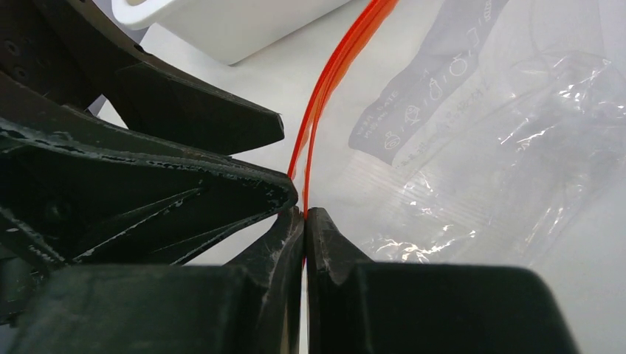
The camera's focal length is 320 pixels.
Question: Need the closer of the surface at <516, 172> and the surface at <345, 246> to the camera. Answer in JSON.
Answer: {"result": "surface at <345, 246>"}

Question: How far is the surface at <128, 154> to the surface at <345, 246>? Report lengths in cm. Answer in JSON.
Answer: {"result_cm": 7.5}

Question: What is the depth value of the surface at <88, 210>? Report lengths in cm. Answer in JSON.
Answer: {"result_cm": 11.3}

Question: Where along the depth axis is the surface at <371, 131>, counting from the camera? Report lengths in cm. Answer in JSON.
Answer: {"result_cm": 34.0}

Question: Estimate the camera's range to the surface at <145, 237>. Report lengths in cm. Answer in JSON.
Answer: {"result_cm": 12.1}

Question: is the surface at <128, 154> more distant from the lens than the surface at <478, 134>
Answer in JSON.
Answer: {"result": false}

